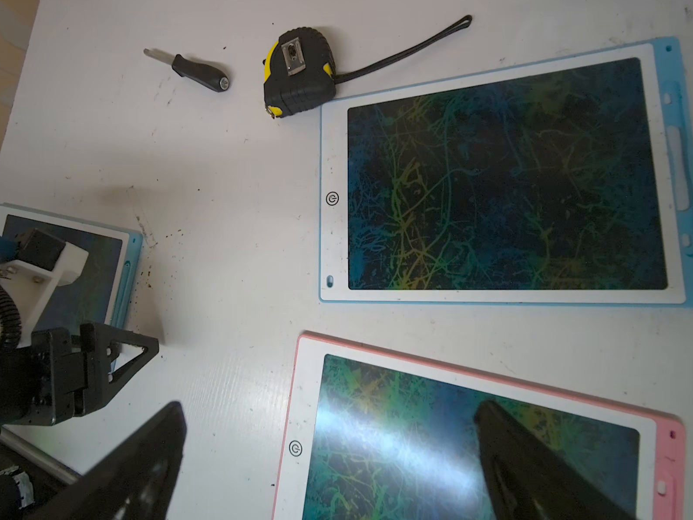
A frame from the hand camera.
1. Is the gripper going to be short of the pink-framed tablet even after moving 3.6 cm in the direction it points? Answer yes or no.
Yes.
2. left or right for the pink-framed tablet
Right.
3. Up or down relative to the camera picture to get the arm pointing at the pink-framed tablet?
Down.
